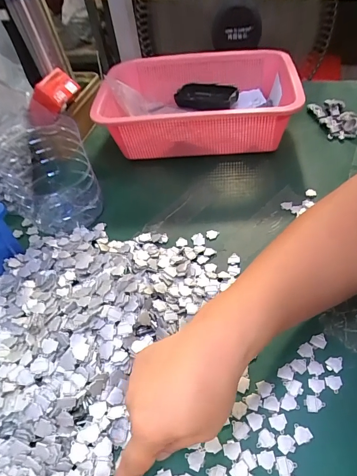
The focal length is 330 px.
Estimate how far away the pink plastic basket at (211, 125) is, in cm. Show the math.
Endpoints: (89, 111), (306, 99)
True size ~ 36.1 cm
Size in pixels = sqrt((306 - 89)**2 + (111 - 99)**2) = 217 px
Depth = focal length * true size / size in pixels = 330 * 36.1 / 217 = 54.9 cm
